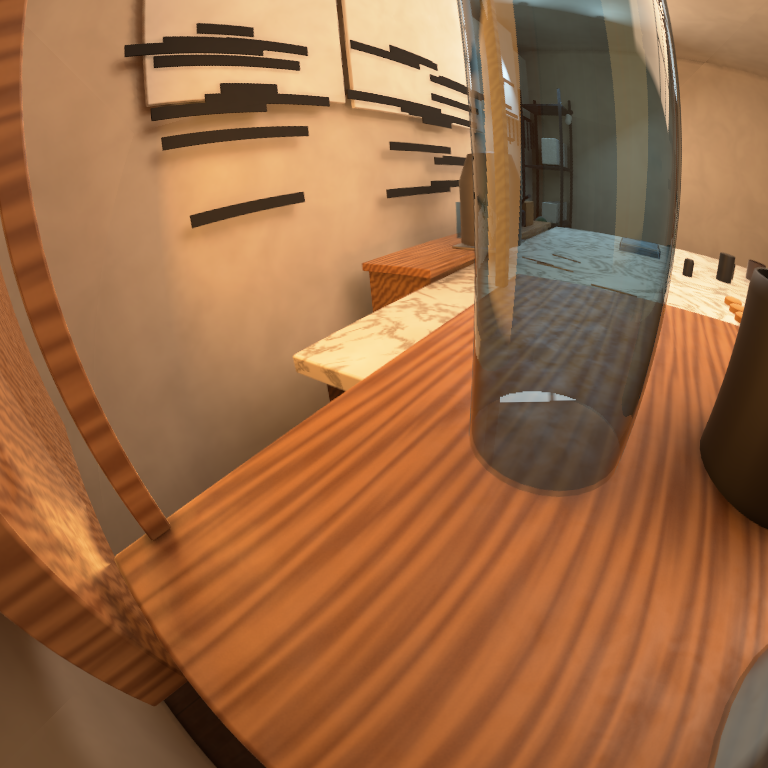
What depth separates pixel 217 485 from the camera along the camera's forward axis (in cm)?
40.2

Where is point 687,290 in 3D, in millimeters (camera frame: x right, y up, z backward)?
(1554, 479, -1403)

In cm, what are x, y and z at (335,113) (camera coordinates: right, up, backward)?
(-23.5, 130.9, -144.7)

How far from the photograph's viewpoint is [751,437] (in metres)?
0.25

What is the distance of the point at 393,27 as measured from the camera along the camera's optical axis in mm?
1385

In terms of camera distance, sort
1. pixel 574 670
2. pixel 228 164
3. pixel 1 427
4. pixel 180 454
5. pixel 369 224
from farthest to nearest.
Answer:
pixel 369 224 → pixel 180 454 → pixel 228 164 → pixel 1 427 → pixel 574 670

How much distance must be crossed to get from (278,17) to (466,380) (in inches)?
64.91

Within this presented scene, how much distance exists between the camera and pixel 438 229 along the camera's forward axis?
243.1 centimetres

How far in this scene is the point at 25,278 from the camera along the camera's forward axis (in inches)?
7.02

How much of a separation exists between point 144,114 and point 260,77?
0.48 metres

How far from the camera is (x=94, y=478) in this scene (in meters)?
1.04

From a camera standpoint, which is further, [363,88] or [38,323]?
[363,88]

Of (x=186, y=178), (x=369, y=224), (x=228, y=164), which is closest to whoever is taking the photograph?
(x=186, y=178)

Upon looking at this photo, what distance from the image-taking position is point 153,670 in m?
0.26

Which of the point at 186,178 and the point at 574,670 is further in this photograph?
the point at 186,178

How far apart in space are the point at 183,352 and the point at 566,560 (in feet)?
4.51

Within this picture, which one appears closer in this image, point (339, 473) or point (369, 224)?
point (339, 473)

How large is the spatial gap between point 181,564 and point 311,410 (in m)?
1.62

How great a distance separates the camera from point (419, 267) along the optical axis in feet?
4.99

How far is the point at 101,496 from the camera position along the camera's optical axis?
1072 mm

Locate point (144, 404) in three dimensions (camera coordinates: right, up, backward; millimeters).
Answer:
(-887, -76, -1171)

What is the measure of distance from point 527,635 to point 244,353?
1.48 metres

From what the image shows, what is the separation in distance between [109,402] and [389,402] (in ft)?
3.63
